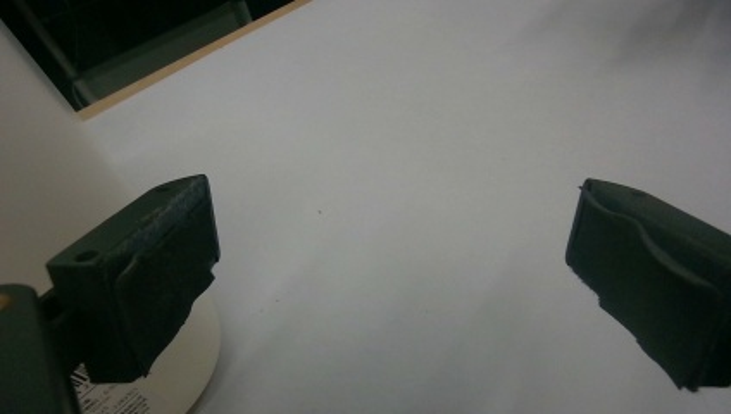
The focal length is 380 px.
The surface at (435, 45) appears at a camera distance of 32.4 cm.
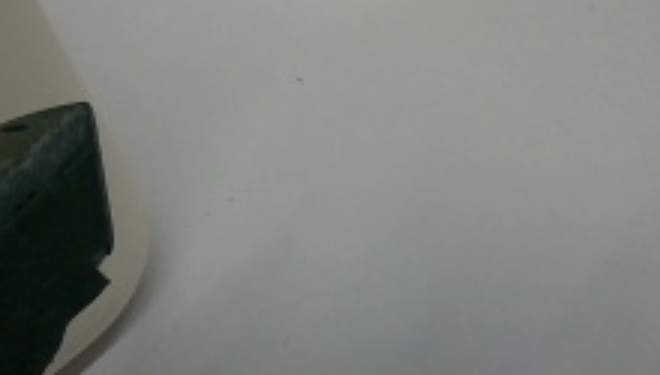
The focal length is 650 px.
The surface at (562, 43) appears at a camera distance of 21.1 cm.
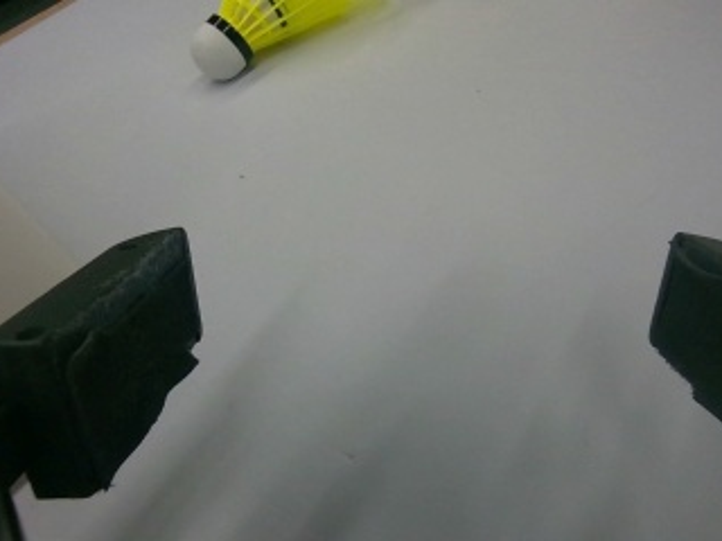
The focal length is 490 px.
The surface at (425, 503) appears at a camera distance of 11.1 cm.
